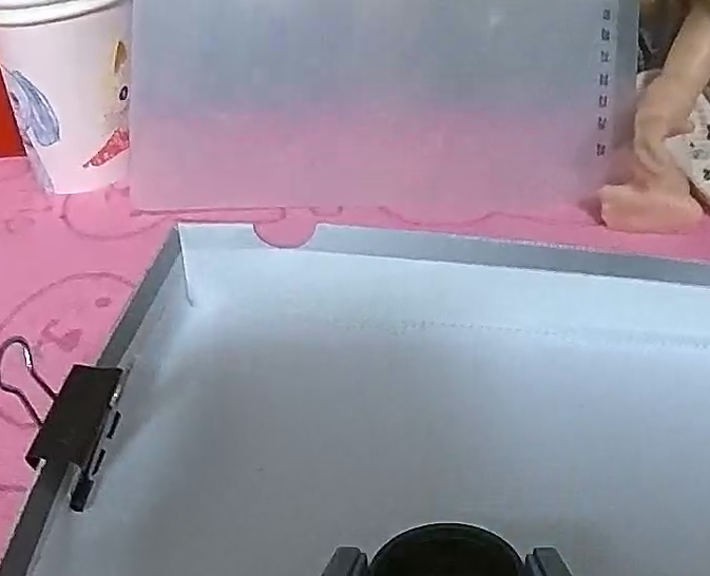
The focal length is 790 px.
**Question:** Would you say the surface at column 436, row 32 sits under 80 cm away from the camera?
Options: No | Yes
**Answer:** Yes

**Question:** So which is further, the black binder clip at column 69, row 417 or the paper cup at column 65, row 82?
Options: the paper cup | the black binder clip
**Answer:** the paper cup

**Question:** How far from the camera would you say the surface at column 420, row 128 is?
Options: 21.3 cm | 8.6 cm | 33.4 cm | 13.6 cm
**Answer:** 33.4 cm

**Question:** Depth reading at the surface at column 237, row 241?
Options: 25.9 cm | 38.1 cm
**Answer:** 25.9 cm

**Question:** What distance separates the surface at column 606, row 377 from the camera?
Options: 36.2 cm | 82.6 cm | 23.9 cm | 54.7 cm
**Answer:** 23.9 cm

**Question:** Need to know the nearer one: the surface at column 25, row 542 or the surface at column 516, row 279.
Options: the surface at column 25, row 542 | the surface at column 516, row 279
**Answer:** the surface at column 25, row 542

**Question:** In the actual world, the black binder clip at column 69, row 417 is how far from the surface at column 237, row 241?
Options: 9.2 cm | 4.4 cm | 2.1 cm
**Answer:** 9.2 cm

**Question:** Distance of the surface at column 706, row 562 from camera < 7 cm?
Options: Yes | No
**Answer:** No

